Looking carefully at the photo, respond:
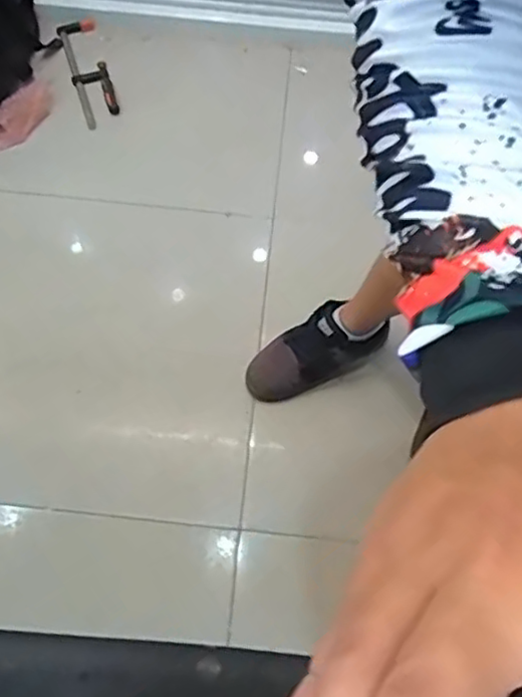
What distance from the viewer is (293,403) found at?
1119 mm

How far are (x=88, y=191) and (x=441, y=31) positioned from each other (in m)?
1.177

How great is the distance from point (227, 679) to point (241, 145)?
131.1cm

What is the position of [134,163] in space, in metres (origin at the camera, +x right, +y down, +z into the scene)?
(-0.270, -0.395, 1.390)

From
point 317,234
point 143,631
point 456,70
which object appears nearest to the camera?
point 456,70

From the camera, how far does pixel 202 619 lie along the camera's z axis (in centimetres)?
105.5

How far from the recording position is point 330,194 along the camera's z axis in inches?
48.65

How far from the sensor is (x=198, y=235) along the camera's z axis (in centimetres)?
142.0

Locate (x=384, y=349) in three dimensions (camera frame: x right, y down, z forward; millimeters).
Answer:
(215, 0, 1143)

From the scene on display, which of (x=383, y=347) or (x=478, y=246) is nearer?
(x=478, y=246)

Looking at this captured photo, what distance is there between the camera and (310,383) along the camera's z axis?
3.629 feet

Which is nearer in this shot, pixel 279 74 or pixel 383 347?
pixel 383 347

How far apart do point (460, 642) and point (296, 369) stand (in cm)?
94.1

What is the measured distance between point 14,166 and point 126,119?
25.8 centimetres

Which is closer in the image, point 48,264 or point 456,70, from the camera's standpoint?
point 456,70

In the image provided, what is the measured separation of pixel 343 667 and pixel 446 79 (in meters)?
0.224

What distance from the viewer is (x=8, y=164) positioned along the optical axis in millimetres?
1340

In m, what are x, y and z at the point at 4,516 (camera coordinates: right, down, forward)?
(-0.420, 0.275, 1.084)

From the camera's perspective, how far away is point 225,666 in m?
0.279

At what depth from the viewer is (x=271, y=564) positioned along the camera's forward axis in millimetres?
1026

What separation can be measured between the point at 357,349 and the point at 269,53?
0.793 metres

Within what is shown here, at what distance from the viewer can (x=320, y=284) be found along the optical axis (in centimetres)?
116.8

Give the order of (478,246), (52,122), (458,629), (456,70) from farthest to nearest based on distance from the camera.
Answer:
(52,122)
(456,70)
(478,246)
(458,629)
